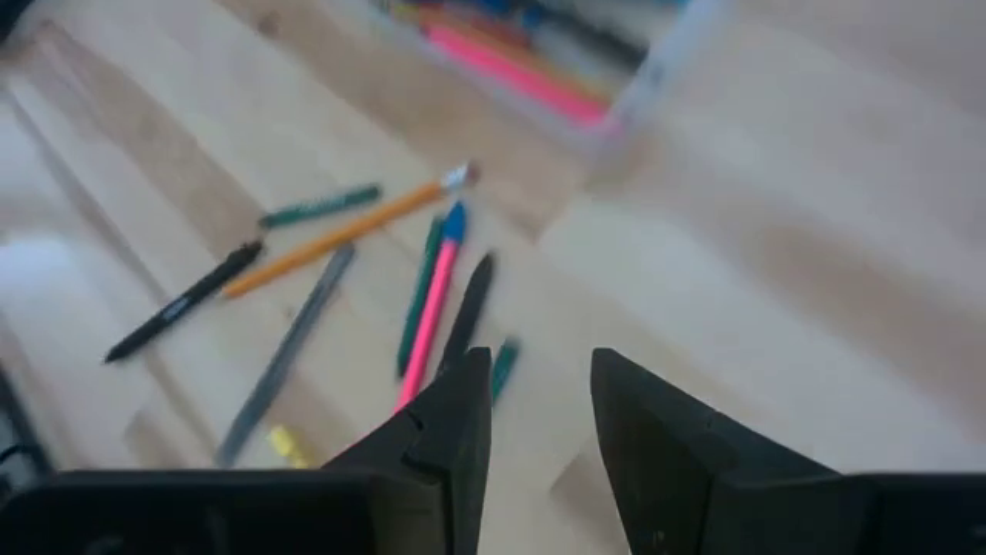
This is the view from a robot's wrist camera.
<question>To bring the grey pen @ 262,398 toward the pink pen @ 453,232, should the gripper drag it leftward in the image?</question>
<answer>no</answer>
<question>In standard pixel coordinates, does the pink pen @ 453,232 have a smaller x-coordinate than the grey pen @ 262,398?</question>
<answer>no</answer>
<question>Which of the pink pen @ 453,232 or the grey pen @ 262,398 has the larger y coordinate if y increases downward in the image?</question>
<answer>the grey pen</answer>
